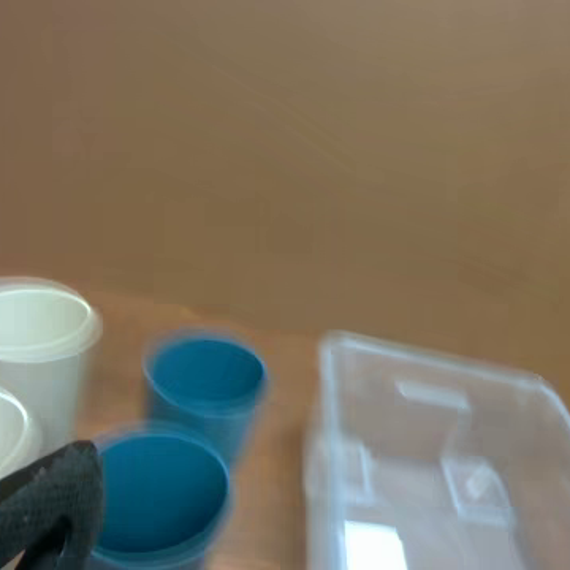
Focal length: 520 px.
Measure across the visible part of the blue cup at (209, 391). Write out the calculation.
Physical size ~ 9.1 cm
Endpoints: (145, 359), (254, 414)
Size in pixels = sqrt((254 - 145)**2 + (414 - 359)**2) = 122 px
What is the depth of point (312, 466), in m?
0.556
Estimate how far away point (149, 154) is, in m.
0.631
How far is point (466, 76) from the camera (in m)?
0.611
